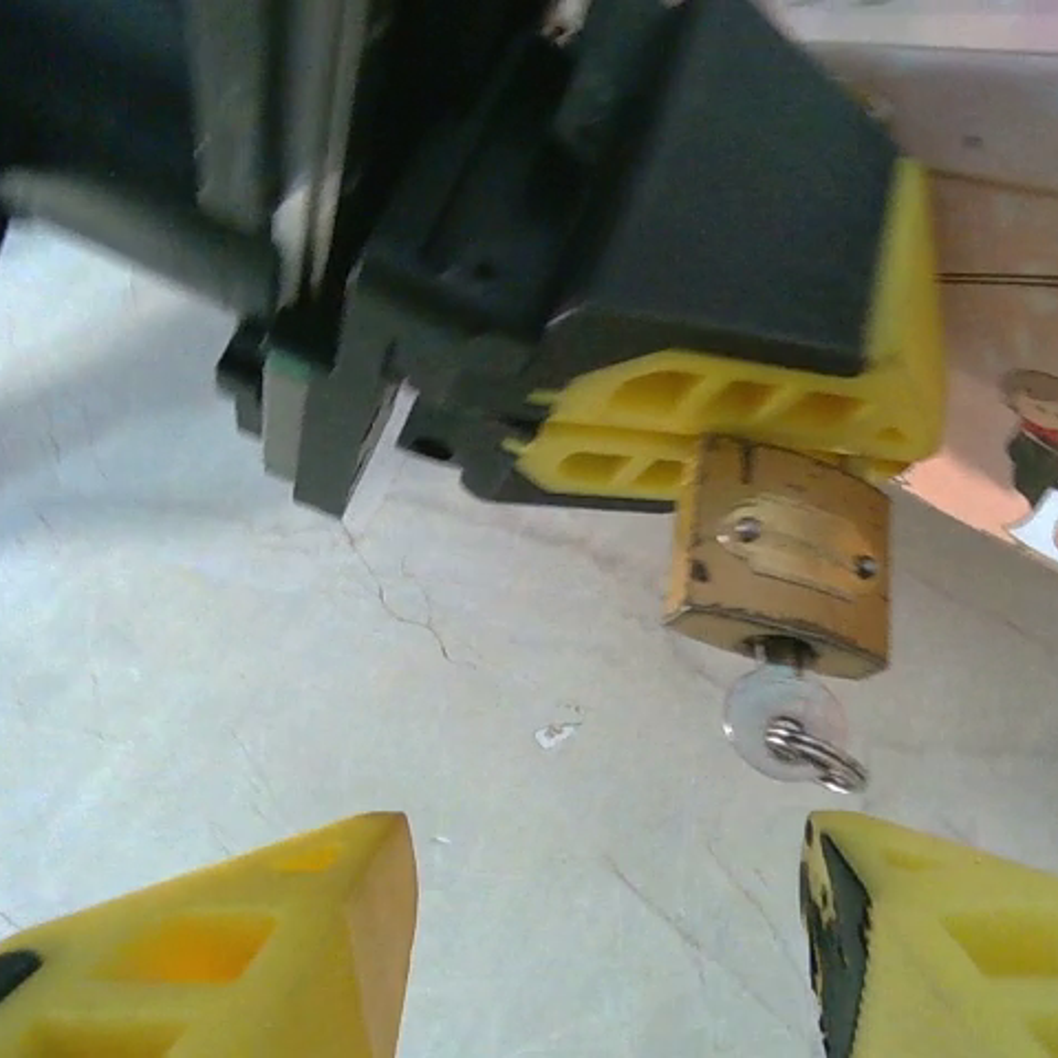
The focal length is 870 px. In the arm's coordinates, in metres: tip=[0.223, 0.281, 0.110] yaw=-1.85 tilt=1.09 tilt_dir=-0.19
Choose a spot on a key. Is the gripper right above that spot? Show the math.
Key: pixel (790, 724)
Spot straight below the gripper: (686, 994)
Offset right in the picture ≈ 0.022 m
Offset up in the picture ≈ 0.018 m
Picture right, in the arm's axes = (cos(yaw), sin(yaw)) = (cos(-1.85), sin(-1.85)) = (-0.276, -0.961)
Picture up, in the arm's axes = (-sin(yaw), cos(yaw)) = (0.961, -0.276)
Move = offset right × picture right + offset up × picture up = 0.022 × (-0.276, -0.961) + 0.018 × (0.961, -0.276) = (0.011, -0.026) m
Goal = tip + move = (0.223, 0.281) + (0.011, -0.026) = (0.234, 0.255) m
Distance to move = √(0.011² + (-0.026)²) = 0.028 m
Lined up (within 0.02 m)? 0.028 ≥ 0.02, so no
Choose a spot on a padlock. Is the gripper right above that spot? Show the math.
Padlock: pixel (779, 578)
Spot straight below the gripper: (686, 994)
Offset right in the picture ≈ 0.023 m
Offset up in the picture ≈ 0.034 m
Picture right, in the arm's axes = (cos(yaw), sin(yaw)) = (cos(-1.85), sin(-1.85)) = (-0.276, -0.961)
Picture up, in the arm's axes = (-sin(yaw), cos(yaw)) = (0.961, -0.276)
Move = offset right × picture right + offset up × picture up = 0.023 × (-0.276, -0.961) + 0.034 × (0.961, -0.276) = (0.026, -0.031) m
Goal = tip + move = (0.223, 0.281) + (0.026, -0.031) = (0.249, 0.250) m
Distance to move = √(0.026² + (-0.031)²) = 0.040 m
Lined up (within 0.02 m)? 0.040 ≥ 0.02, so no
